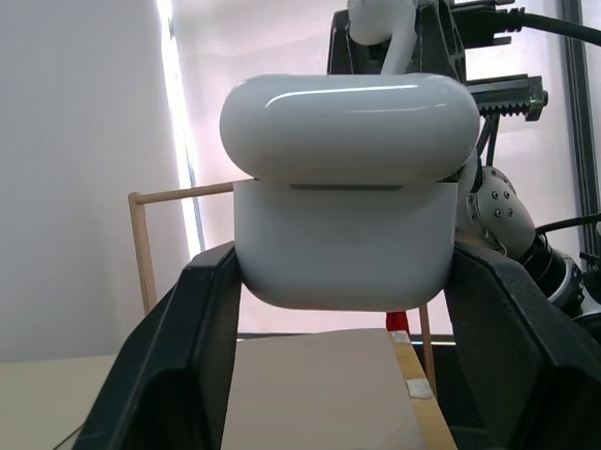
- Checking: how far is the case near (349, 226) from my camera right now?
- 0.089 m
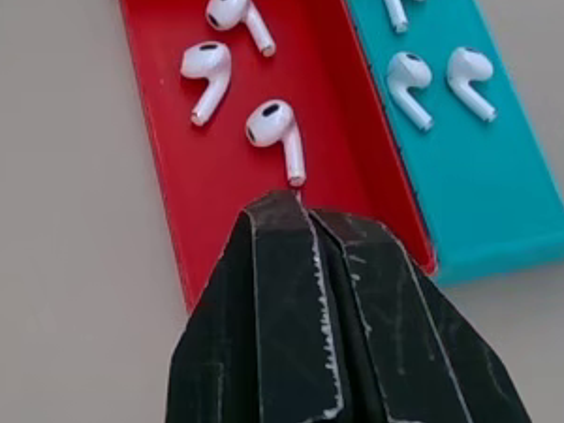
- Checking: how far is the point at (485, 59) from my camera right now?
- 0.304 m
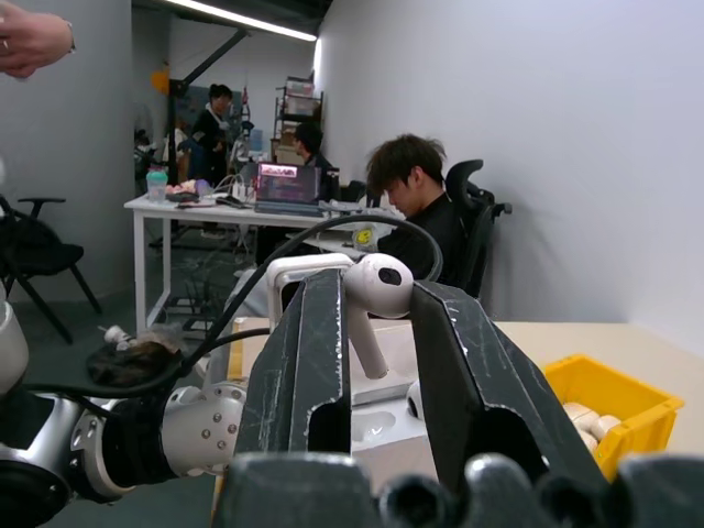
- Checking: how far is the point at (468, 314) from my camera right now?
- 0.076 m
